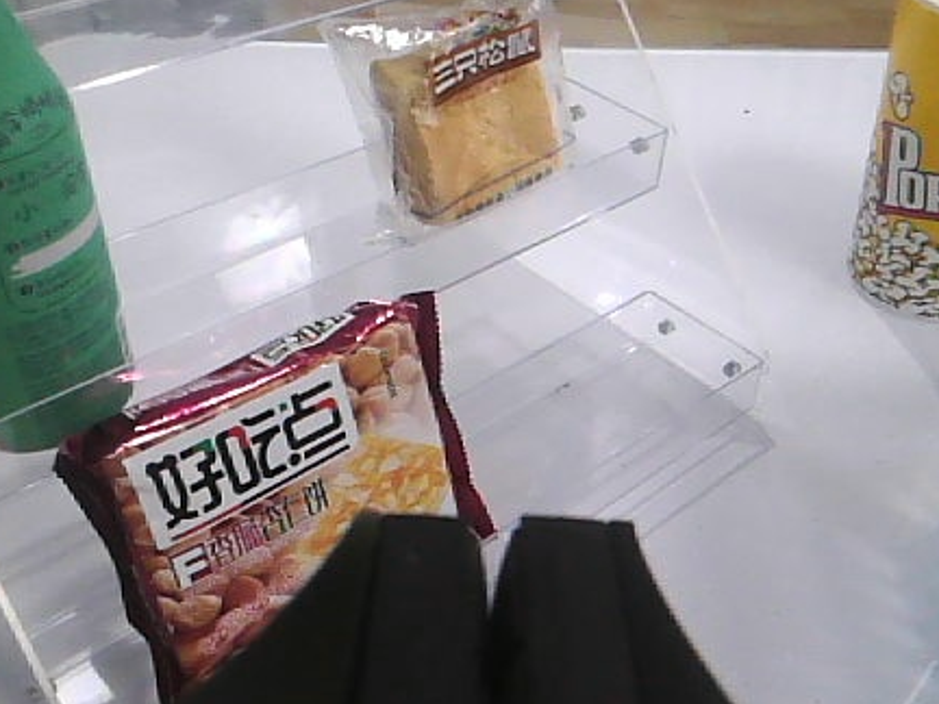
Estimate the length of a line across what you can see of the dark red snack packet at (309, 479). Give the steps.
Real span ≈ 13.5 cm
Edges: (117, 570), (448, 415)
Span in pixels = √((448 - 117)² + (570 - 415)²) = 365 px
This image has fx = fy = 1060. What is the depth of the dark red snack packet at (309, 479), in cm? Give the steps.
Distance from the camera = focal length × real span / span in pixels = 1060 × 13.5 / 365 = 39.2 cm
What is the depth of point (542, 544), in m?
0.108
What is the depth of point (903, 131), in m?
0.555
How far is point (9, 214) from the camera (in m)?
0.315
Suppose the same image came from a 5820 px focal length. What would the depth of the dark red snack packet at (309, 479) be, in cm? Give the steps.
Distance from the camera = focal length × real span / span in pixels = 5820 × 13.5 / 365 = 215.3 cm
